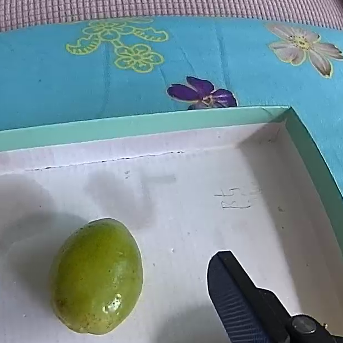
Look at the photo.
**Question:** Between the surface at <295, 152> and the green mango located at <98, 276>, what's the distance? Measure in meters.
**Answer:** about 0.138 meters

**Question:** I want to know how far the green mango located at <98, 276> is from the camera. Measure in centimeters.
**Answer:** about 12.3 centimeters

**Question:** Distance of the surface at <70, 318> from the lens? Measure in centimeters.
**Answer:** about 12.1 centimeters

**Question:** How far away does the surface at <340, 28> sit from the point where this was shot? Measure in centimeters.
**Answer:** about 37.3 centimeters

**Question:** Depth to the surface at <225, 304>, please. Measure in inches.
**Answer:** about 3.9 inches

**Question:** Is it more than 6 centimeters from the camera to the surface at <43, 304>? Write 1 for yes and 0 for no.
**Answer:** 1

